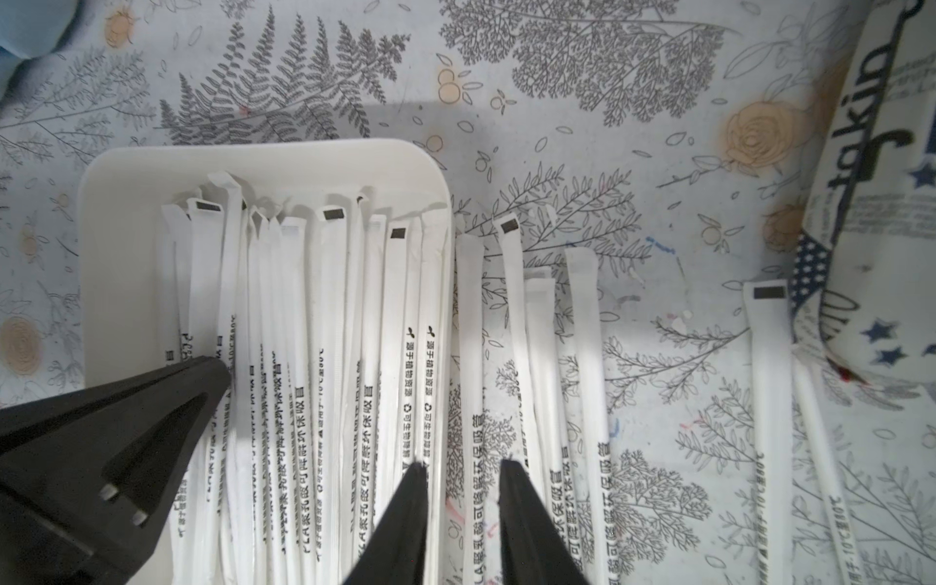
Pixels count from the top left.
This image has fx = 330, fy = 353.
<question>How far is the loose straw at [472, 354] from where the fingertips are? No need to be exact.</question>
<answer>It measures 8 cm.</answer>
